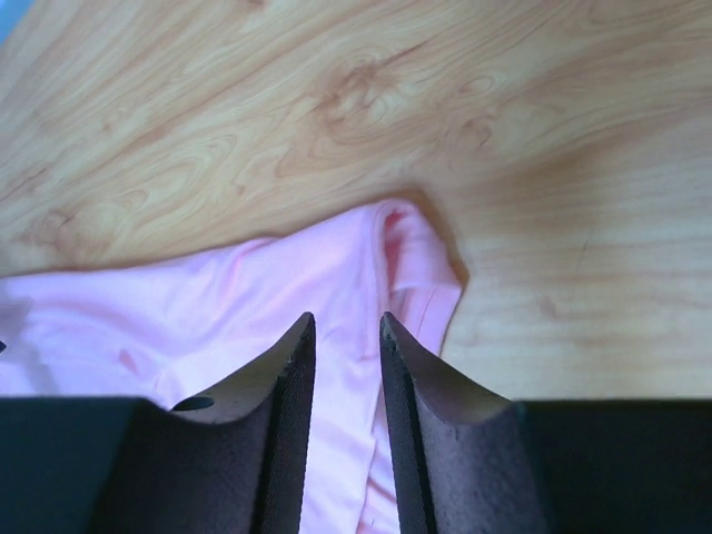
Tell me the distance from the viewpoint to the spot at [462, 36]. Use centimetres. 16 centimetres
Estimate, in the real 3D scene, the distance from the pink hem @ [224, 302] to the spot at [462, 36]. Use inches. 8 inches
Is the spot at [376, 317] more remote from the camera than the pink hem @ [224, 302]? no
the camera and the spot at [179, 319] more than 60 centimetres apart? no
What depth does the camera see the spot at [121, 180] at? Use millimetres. 296 millimetres
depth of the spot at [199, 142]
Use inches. 10 inches
